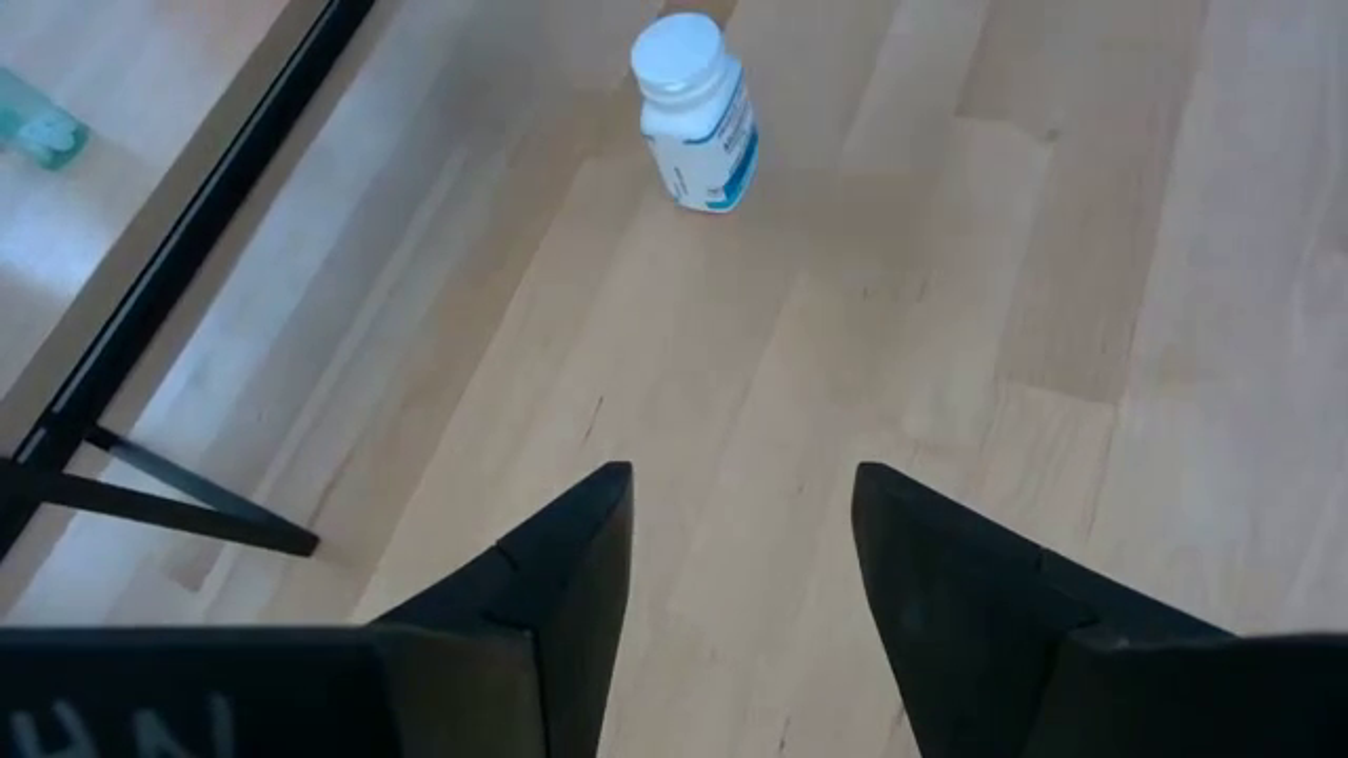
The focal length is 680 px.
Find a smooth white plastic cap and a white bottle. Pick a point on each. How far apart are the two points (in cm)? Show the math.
Smooth white plastic cap: at (681, 45), depth ≈ 28.5 cm
White bottle: at (700, 127), depth ≈ 31.5 cm
Gap in the image plane ≈ 2.5 cm
Depth gap = 31.5 − 28.5 = 3.0 cm
Distance = √(gap in the image plane² + depth gap²) = √(2.5² + 3.0²) = 3.9 cm
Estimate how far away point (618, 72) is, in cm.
40.8
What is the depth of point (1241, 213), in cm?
27.6
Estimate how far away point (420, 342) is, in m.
0.370
